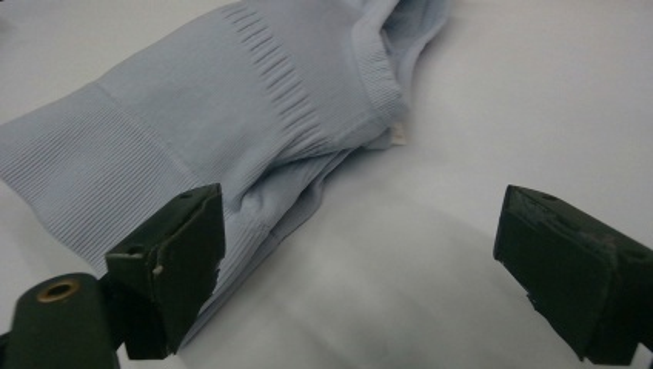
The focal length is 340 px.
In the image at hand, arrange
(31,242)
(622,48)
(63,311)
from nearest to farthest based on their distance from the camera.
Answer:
(63,311) < (31,242) < (622,48)

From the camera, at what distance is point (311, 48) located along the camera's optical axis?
151 mm

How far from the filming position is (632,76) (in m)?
0.201

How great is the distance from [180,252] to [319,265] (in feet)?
0.260

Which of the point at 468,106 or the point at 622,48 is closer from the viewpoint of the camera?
the point at 468,106

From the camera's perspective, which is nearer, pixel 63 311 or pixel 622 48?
pixel 63 311

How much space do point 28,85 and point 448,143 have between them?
13.12 inches

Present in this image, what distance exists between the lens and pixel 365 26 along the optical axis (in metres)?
0.167

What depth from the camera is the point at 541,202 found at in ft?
0.260

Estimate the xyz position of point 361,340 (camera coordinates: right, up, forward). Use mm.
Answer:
(13, -56, 120)

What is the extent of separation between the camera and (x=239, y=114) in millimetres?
141

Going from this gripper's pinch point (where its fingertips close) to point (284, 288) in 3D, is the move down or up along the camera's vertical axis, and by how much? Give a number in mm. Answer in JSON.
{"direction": "down", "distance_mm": 36}

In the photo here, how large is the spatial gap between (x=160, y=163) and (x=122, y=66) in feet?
0.174

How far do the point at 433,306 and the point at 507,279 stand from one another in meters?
0.032

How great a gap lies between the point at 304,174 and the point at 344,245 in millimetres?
37

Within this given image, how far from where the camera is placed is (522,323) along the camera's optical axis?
11.7cm

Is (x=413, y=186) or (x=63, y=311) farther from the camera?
(x=413, y=186)

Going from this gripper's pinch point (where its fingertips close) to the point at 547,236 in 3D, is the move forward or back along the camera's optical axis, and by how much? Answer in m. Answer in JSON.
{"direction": "back", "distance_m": 0.037}

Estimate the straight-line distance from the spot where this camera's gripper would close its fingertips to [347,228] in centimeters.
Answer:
4.2

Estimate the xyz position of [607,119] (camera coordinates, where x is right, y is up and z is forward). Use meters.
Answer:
(0.152, 0.035, 0.179)

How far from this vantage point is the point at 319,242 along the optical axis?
14.9 cm

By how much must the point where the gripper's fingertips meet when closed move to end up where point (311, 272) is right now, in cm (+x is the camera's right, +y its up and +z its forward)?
(-1.5, -3.1, 2.7)

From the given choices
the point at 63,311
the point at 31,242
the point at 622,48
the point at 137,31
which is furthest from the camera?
the point at 137,31

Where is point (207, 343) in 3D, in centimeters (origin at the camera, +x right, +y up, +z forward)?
(-4.4, -6.0, 12.4)

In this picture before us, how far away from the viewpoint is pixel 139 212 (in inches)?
5.53

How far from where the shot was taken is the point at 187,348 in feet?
0.409

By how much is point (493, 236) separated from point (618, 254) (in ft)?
0.274
